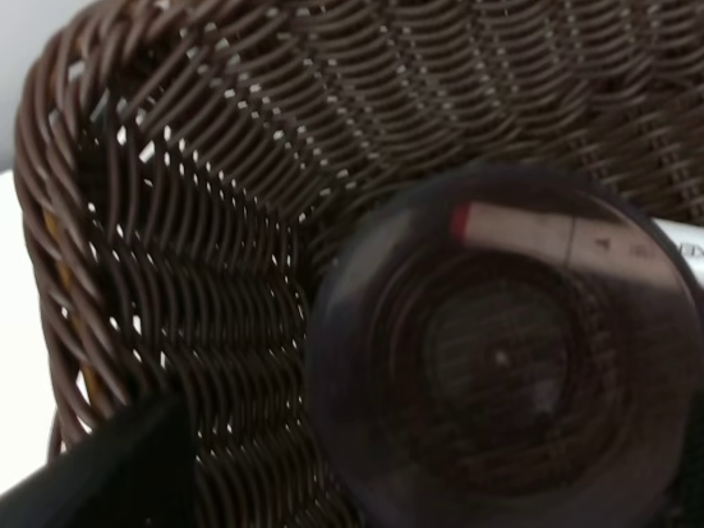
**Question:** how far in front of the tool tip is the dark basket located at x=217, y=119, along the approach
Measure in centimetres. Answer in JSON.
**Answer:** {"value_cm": 9.5}

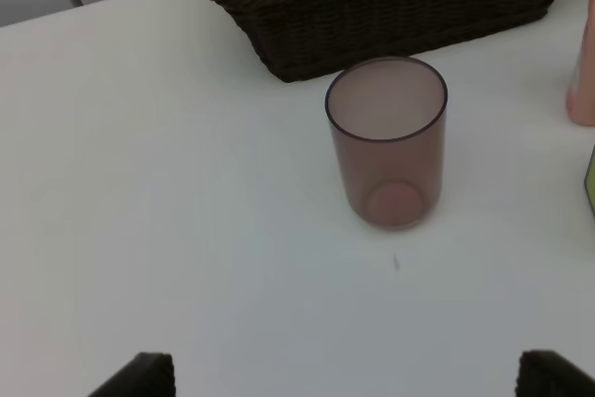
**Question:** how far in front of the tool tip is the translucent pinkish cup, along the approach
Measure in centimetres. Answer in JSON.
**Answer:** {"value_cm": 27.0}

